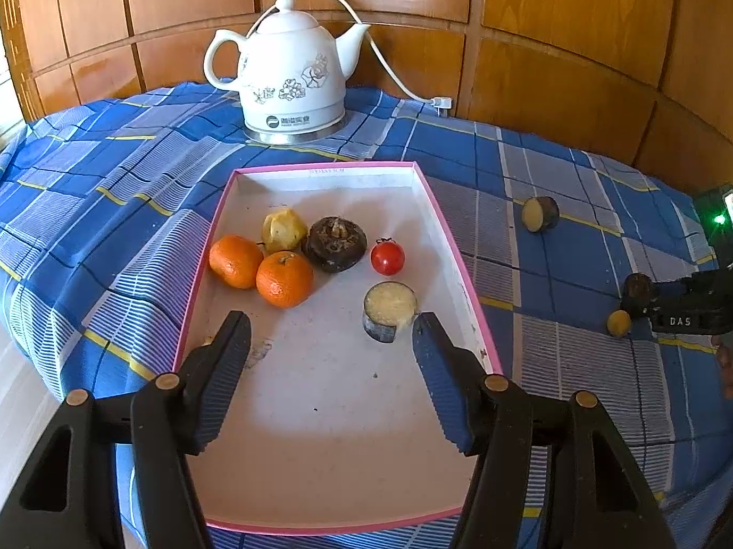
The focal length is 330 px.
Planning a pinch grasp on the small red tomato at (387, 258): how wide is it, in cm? I'd say 2.7 centimeters.
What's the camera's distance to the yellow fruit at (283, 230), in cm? I'd say 25.2 centimeters.
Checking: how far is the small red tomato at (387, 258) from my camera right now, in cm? Roughly 23.9 centimeters.
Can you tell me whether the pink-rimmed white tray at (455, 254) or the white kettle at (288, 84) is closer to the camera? The pink-rimmed white tray is closer to the camera.
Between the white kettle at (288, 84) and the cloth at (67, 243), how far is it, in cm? It comes to 32.5 centimeters.
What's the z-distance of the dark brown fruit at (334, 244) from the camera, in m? Depth: 0.246 meters.
